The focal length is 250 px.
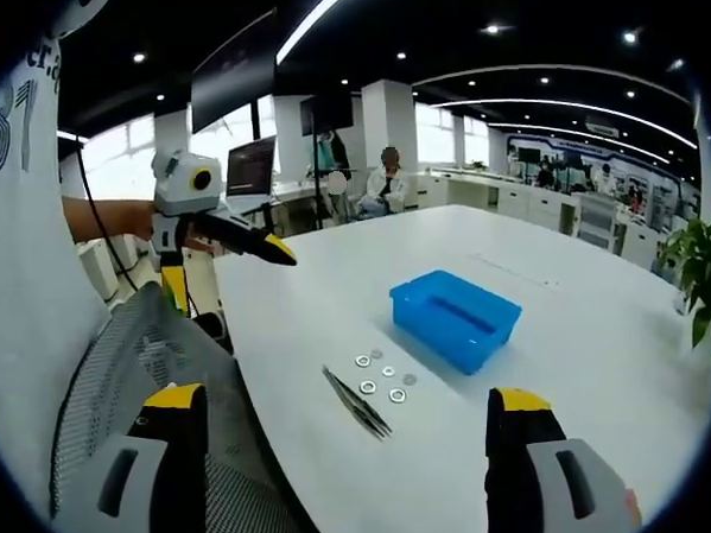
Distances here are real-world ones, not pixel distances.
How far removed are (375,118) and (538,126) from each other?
4.159 meters

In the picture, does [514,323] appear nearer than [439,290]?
Yes

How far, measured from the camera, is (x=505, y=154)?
17.262ft

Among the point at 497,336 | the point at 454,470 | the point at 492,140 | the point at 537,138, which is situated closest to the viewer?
the point at 454,470

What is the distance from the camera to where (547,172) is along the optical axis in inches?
144.82

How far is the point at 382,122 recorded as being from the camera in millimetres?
3841

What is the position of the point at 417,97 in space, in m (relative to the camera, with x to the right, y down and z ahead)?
(1.358, -3.694, 4.471)

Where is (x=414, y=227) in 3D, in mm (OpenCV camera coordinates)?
(206, -137, 851)

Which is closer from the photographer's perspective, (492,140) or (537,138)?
(537,138)

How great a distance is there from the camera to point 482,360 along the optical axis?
0.255m

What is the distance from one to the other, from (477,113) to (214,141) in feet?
18.986

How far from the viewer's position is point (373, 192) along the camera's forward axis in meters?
2.494

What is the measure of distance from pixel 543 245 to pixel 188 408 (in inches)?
36.82

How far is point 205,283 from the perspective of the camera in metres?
2.207

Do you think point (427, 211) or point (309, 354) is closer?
point (309, 354)

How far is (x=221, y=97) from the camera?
719 mm

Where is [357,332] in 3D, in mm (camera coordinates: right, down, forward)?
(4, 97, 359)

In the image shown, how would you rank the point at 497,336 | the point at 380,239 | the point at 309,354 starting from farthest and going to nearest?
the point at 380,239, the point at 309,354, the point at 497,336

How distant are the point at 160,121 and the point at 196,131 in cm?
359.0

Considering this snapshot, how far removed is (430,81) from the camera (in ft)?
11.316

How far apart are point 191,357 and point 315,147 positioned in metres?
1.909

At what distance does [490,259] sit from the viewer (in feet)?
1.902

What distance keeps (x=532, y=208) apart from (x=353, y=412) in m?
2.715
